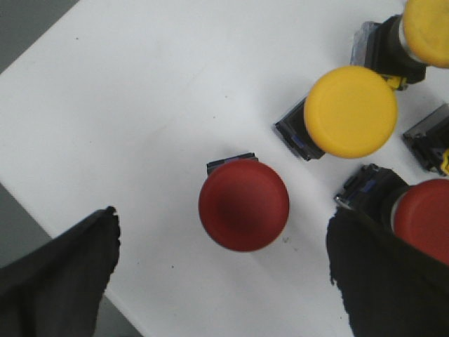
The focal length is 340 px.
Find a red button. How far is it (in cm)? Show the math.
Position in the image: (243, 203)
Endpoints: (243, 159), (243, 250)
Span in pixels = 250 − 159 = 91 px
Physical span ≈ 3.8 cm
Distance from the camera = focal length × physical span ÷ span in pixels = 340 × 3.8 ÷ 91 = 14.2 cm
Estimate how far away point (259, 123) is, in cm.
21.8
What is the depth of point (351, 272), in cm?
10.1
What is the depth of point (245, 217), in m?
0.143
